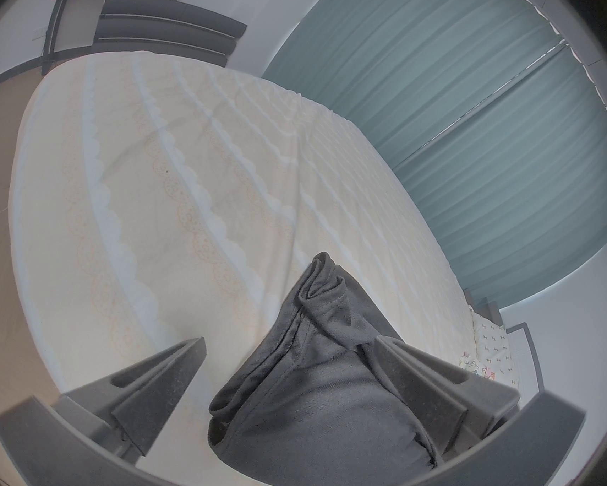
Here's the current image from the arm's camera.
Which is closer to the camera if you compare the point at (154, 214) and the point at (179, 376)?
the point at (179, 376)
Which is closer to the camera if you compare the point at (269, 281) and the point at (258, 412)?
the point at (258, 412)
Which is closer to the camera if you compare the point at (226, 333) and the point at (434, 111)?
the point at (226, 333)
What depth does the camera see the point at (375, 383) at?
around 15.6 cm
